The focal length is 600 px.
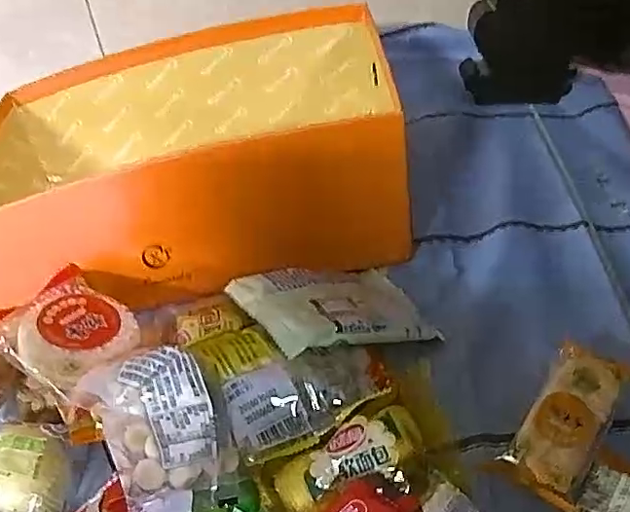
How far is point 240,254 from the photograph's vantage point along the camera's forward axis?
0.383 m

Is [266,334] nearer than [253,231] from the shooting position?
Yes

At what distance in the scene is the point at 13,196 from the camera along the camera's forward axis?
19.32 inches

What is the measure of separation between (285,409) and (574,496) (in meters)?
0.145

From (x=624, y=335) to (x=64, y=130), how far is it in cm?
50.4

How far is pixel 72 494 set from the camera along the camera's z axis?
11.90 inches

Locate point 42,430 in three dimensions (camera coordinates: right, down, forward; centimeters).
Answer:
(-16.1, 9.0, 31.1)

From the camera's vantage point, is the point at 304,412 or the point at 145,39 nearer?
the point at 304,412

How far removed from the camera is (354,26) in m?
0.492

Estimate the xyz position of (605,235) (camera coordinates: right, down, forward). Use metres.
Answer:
(0.206, -0.023, 0.398)

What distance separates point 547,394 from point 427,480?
0.084 metres

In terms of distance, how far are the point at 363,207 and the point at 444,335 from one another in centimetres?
9.2

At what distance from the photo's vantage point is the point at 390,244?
0.388 metres

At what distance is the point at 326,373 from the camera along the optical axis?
28.7cm

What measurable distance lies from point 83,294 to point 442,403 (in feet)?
0.726

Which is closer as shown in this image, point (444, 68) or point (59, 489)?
point (59, 489)

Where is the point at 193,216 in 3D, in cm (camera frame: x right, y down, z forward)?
(-7.4, -2.6, 36.0)

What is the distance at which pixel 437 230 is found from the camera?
0.421 metres

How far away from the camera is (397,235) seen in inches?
15.08

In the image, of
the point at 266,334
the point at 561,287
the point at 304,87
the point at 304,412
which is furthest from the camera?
the point at 304,87

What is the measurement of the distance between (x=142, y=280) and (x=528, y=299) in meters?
0.251

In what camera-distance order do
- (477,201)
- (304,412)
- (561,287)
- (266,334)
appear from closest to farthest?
(304,412) < (266,334) < (561,287) < (477,201)

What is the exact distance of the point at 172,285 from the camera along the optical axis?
395 millimetres
